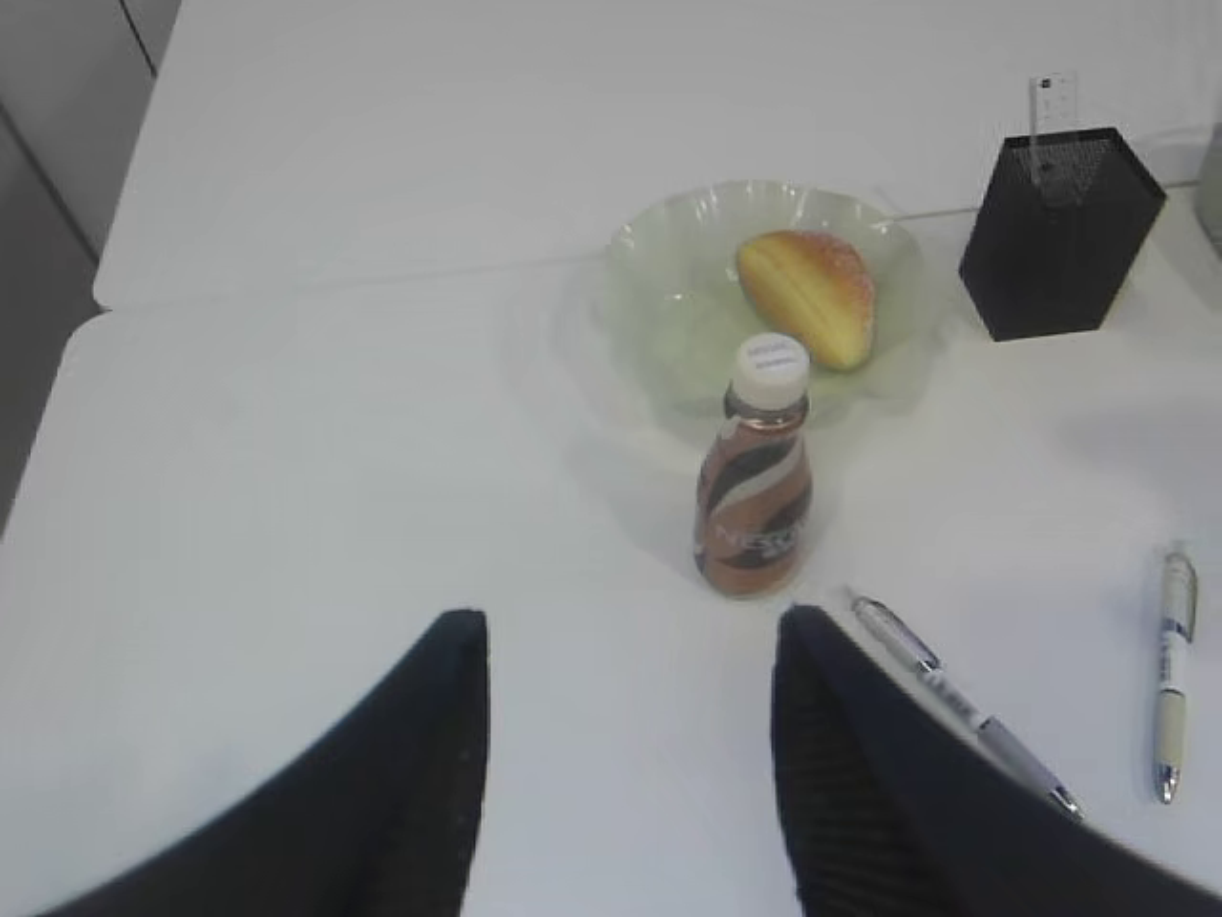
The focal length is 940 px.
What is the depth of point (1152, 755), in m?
0.441
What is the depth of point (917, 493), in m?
0.539
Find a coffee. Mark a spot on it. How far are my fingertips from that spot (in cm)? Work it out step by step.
Where the fingertips would meet: pixel (630, 675), depth ≈ 12.0 cm
Coffee: pixel (758, 490), depth ≈ 42.9 cm
Forward = object depth - fingertip depth = 42.9 - 12.0 = 30.9 cm
Right of the fingertips ≈ 6.5 cm
Down from the fingertips ≈ -0.3 cm
Distance = √(forward² + right² + down²) = √(30.9² + 6.5² + (-0.3)²) = 31.6 cm
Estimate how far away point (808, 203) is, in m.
0.643
